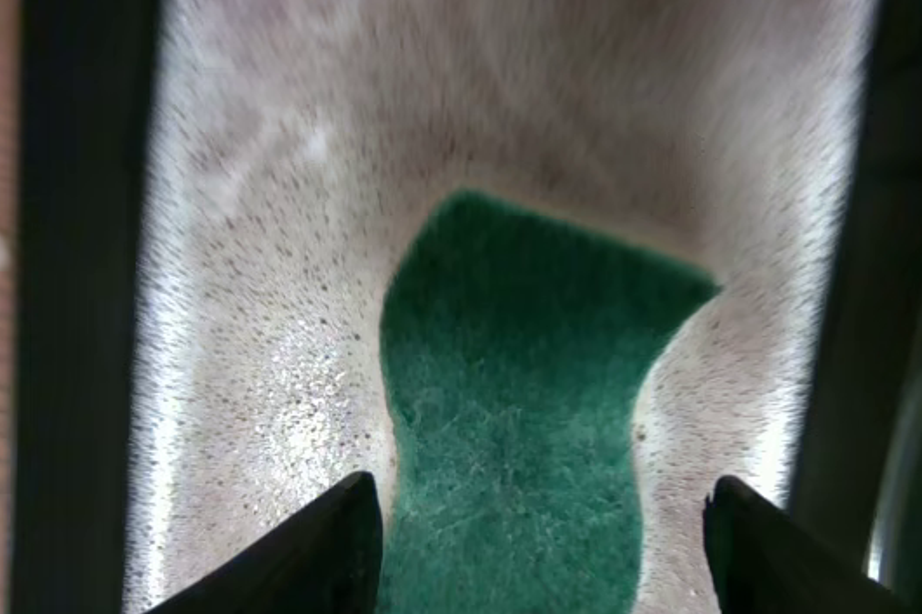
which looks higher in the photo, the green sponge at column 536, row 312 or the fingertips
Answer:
the green sponge at column 536, row 312
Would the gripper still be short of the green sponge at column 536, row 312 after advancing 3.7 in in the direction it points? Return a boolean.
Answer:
false
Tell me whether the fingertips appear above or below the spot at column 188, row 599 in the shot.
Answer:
above
